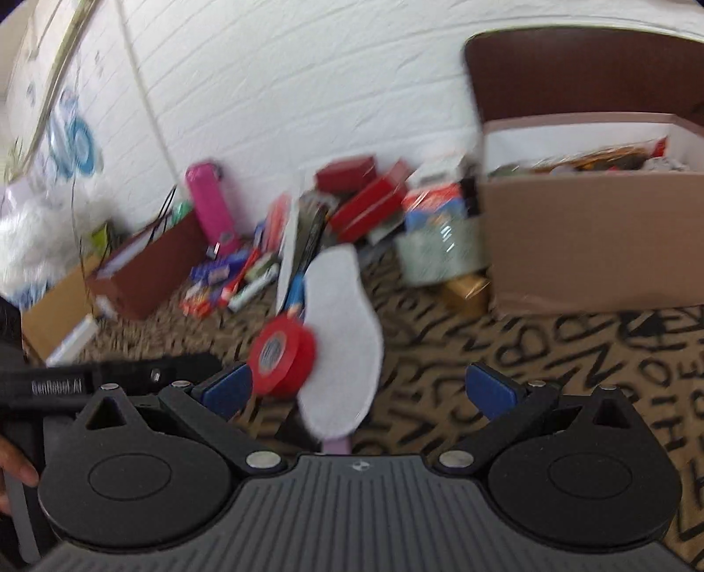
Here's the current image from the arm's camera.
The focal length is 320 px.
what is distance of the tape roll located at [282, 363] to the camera It's 249 mm away.
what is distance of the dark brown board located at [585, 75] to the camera It's 292 mm away.
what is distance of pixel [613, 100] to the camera It's 292 mm away.
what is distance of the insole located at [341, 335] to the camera It's 266 mm away.
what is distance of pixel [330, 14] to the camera It's 373 mm away.
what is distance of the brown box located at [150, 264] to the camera It's 519 mm away.
